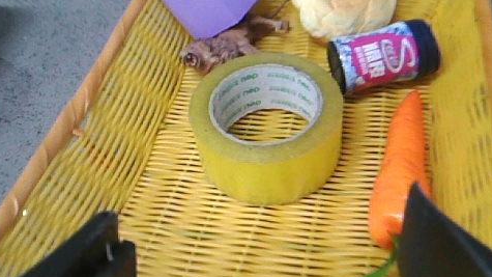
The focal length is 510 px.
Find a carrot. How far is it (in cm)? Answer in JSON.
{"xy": [401, 163], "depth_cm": 33.6}
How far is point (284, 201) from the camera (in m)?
0.36
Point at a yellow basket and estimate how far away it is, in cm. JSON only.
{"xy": [81, 101], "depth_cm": 37.9}
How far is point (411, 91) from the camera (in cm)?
40.5
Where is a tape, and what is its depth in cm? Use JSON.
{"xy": [266, 128], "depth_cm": 41.8}
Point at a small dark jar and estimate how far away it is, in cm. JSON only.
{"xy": [385, 56], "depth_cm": 39.7}
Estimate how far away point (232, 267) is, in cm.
33.2
